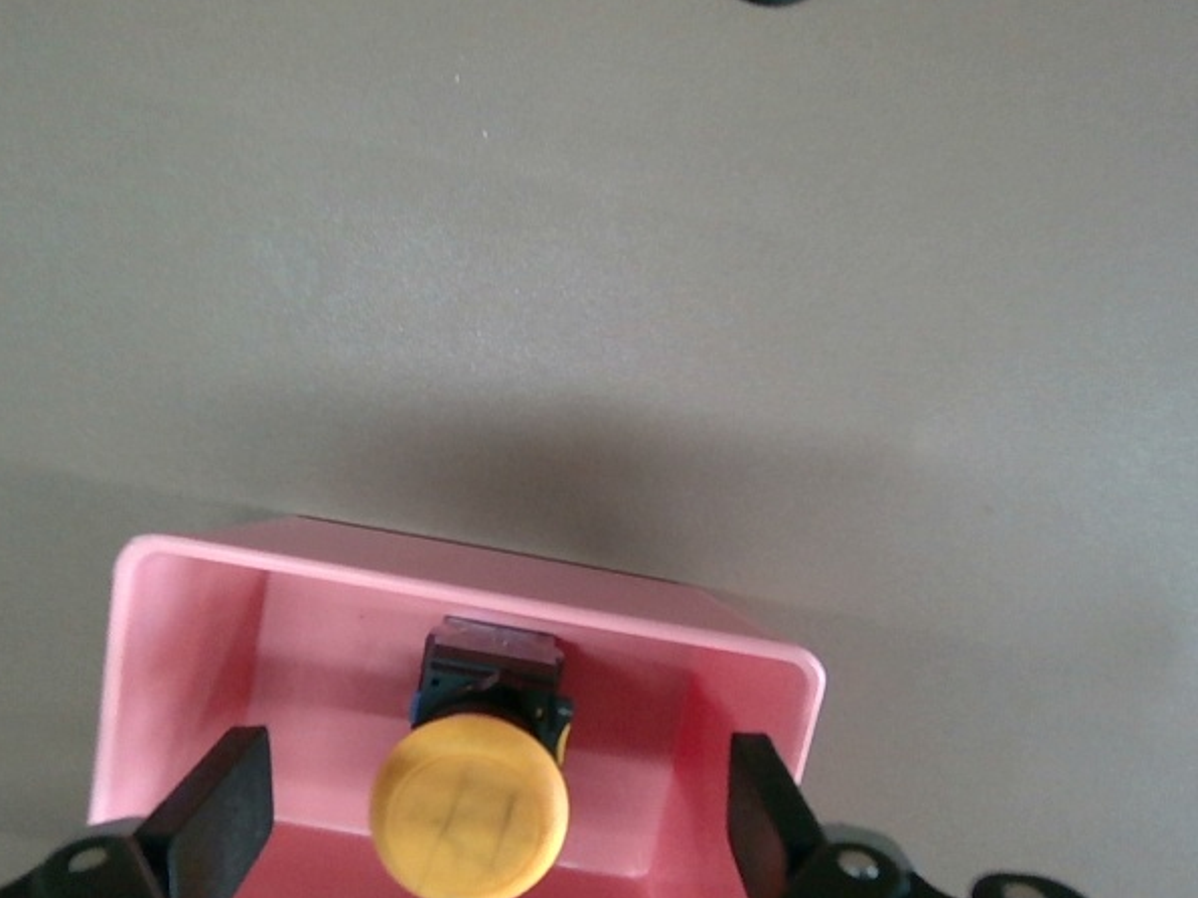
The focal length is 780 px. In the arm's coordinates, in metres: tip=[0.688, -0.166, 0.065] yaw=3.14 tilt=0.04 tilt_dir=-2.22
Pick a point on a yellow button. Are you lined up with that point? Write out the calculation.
Yellow button: at (470, 808)
Spot straight below the gripper: (507, 751)
Gap right in the image ≈ -0.007 m
Gap up in the image ≈ -0.003 m
Image right, in the arm's axes = (cos(yaw), sin(yaw)) = (cos(3.14), sin(3.14)) = (-1.000, 0.002)
Image up, in the arm's axes = (-sin(yaw), cos(yaw)) = (-0.002, -1.000)
Move = gap right * image right + gap up * image up = -0.007 * (-1.000, 0.002) + (-0.003) * (-0.002, -1.000) = (0.007, 0.003) m
New position = tip + move = (0.688, -0.166) + (0.007, 0.003) = (0.695, -0.163) m
Distance to move = sqrt(0.007^2 + 0.003^2) = 0.008 m
Lined up (within 0.02 m)? 0.008 < 0.02, so yes
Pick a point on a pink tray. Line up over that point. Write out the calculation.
Pink tray: at (292, 568)
Spot straight below the gripper: (507, 751)
Gap right in the image ≈ -0.041 m
Gap up in the image ≈ 0.042 m
Image right, in the arm's axes = (cos(yaw), sin(yaw)) = (cos(3.14), sin(3.14)) = (-1.000, 0.002)
Image up, in the arm's axes = (-sin(yaw), cos(yaw)) = (-0.002, -1.000)
Move = gap right * image right + gap up * image up = -0.041 * (-1.000, 0.002) + 0.042 * (-0.002, -1.000) = (0.041, -0.042) m
New position = tip + move = (0.688, -0.166) + (0.041, -0.042) = (0.729, -0.208) m
Distance to move = sqrt(0.041^2 + (-0.042)^2) = 0.059 m
Lined up before moving (within 0.02 m)? 0.059 >= 0.02, so no
